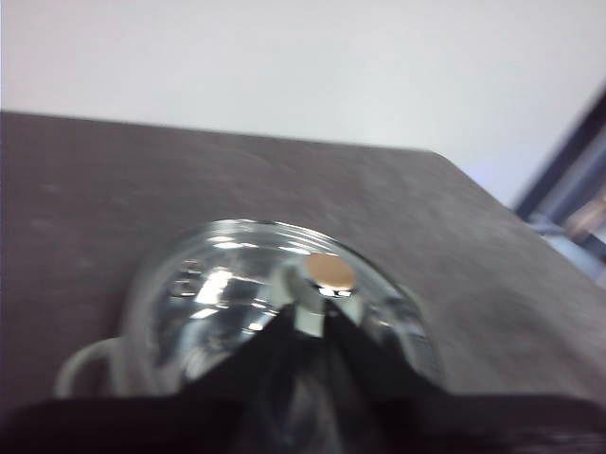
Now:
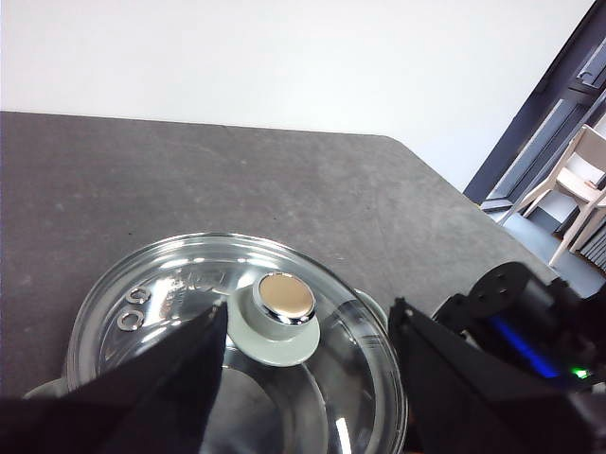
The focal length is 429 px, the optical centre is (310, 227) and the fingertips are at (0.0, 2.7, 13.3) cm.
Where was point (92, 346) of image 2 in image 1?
[147, 309]
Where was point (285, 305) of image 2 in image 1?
[329, 280]
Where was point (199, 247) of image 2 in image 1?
[246, 233]
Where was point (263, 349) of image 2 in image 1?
[306, 321]
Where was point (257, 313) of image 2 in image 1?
[302, 286]
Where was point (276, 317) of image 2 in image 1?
[320, 290]
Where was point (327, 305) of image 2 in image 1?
[365, 295]
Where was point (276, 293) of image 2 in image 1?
[322, 269]
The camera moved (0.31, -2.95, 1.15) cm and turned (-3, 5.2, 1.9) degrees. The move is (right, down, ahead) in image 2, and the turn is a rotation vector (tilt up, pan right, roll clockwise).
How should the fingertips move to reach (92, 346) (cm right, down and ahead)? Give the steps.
Same point in image 1: (147, 309)
Lens distortion: small
Without the rotation = (147, 309) rotated by (3, -5.2, -1.9) degrees = (105, 295)
Disparity in y = 295 - 346 = -51 px
Pixels from centre = 295 - 227 = 68 px
Depth = (focal length · move down - pixels from centre · move ahead) / disparity = (429 · (-2.95) - 68 · 1.15) / (-51) = (-1265.55 - 78.2) / (-51) = -1343.75 / (-51) = 26.3 cm
Right of the camera ≈ -13.2 cm
Down from the camera ≈ 7.2 cm
Offset = (right, down, depth) - fingertips = (-13.2, 7.2, 26.3) - (0.0, 2.7, 13.3) = (-13.2, 4.5, 13.0) cm
Would closing now pinch that exact spot? no
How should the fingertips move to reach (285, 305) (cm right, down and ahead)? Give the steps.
Same point in image 1: (329, 280)
Lens distortion: small
Without the rotation = (329, 280) rotated by (3, -5.2, -1.9) degrees = (291, 257)
Disparity in y = 257 - 305 = -48 px
Pixels from centre = 257 - 227 = 30 px
Depth = (focal length · move down - pixels from centre · move ahead) / disparity = (429 · (-2.95) - 30 · 1.15) / (-48) = (-1265.55 - 34.5) / (-48) = -1300.05 / (-48) = 27.1 cm
Right of the camera = (x - centre x) · depth / focal length = (285 - 310) · 27.1 / 429 = -1.6 cm
Down from the camera = (y - centre y) · depth / focal length = (305 - 227) · 27.1 / 429 = 4.9 cm
Offset = (right, down, depth) - fingertips = (-1.6, 4.9, 27.1) - (0.0, 2.7, 13.3) = (-1.6, 2.2, 13.8) cm
Would closing now pinch that exact spot? no
